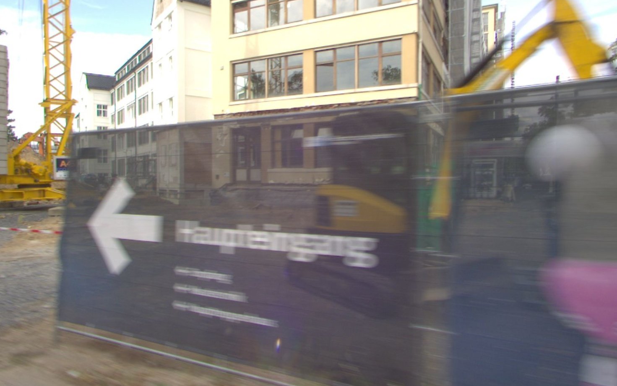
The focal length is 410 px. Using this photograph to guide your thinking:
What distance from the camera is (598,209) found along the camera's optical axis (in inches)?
82.4

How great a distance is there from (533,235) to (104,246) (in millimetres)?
3317

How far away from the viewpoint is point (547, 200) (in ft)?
7.14

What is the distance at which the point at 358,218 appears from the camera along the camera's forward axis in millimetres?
2624

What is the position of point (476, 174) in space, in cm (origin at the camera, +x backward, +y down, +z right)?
(-234, -10, 93)

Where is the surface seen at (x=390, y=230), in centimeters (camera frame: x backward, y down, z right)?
(-254, 22, 50)

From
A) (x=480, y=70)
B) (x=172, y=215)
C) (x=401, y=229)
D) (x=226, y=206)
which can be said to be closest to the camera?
(x=401, y=229)

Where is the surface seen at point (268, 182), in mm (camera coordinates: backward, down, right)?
(-2929, -69, -286)

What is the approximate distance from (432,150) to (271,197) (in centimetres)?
114

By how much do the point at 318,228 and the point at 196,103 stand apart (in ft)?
124

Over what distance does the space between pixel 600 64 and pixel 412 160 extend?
315 cm

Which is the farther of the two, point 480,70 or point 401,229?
point 480,70

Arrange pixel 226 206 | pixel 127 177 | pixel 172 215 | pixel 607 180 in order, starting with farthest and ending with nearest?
pixel 127 177 > pixel 172 215 > pixel 226 206 > pixel 607 180

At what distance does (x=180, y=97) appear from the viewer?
37042 millimetres

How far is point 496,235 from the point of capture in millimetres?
2293

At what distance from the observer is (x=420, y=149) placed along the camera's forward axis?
2492mm

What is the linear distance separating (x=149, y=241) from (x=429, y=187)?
226 cm

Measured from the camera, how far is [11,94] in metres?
18.1

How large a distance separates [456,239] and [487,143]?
3067 mm

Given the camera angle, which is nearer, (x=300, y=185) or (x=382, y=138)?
(x=382, y=138)

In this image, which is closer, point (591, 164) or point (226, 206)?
point (591, 164)

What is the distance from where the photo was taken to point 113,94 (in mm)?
74436

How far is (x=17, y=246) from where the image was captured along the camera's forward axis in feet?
31.1
